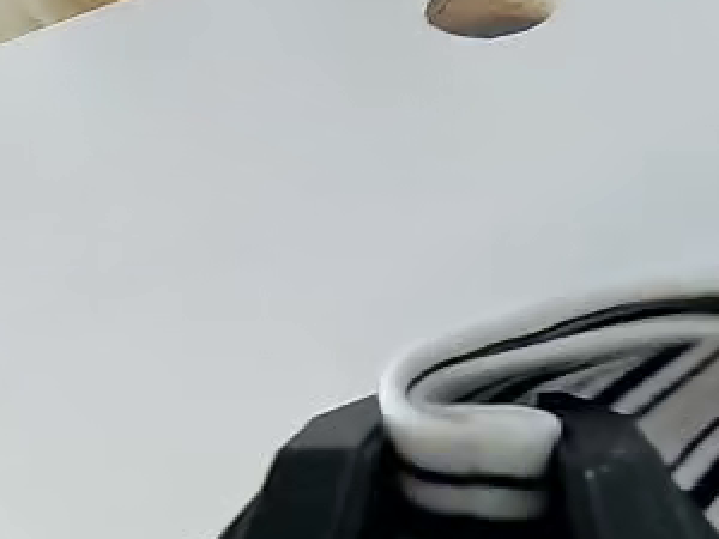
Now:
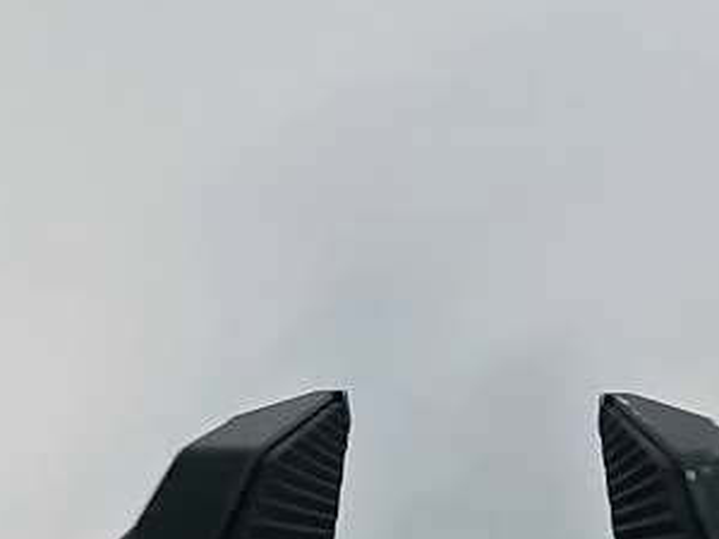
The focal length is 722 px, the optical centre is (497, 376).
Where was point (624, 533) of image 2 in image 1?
on the gripper
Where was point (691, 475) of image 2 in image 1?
on the gripper
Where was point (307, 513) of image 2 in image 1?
on the gripper
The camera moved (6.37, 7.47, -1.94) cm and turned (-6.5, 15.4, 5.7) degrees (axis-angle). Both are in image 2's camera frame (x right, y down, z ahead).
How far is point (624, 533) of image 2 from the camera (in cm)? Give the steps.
Match in image 1: it moves with the camera, so can't triangulate
Depth ≈ 7.9 cm
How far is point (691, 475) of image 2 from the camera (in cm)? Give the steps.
Match in image 1: it moves with the camera, so can't triangulate
Depth ≈ 6.6 cm
